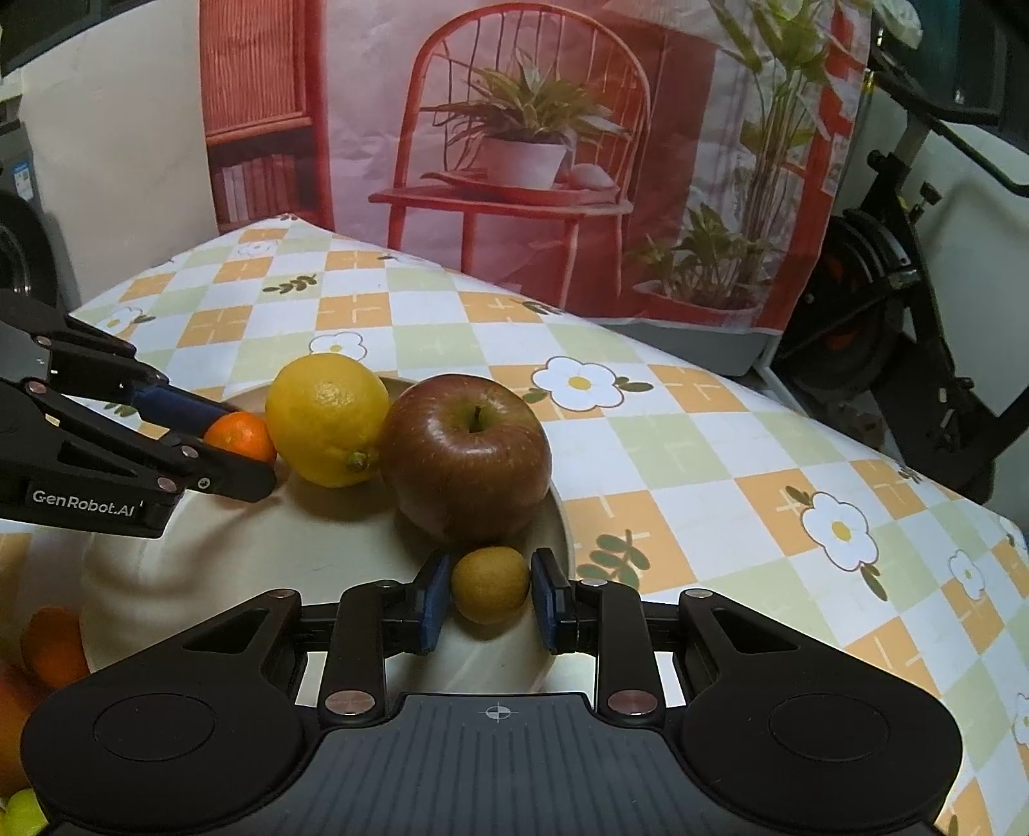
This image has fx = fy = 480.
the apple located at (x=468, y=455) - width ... 6.2 centimetres
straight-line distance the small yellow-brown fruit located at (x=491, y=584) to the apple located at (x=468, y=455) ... 4.1 centimetres
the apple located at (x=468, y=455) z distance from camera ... 15.4 centimetres
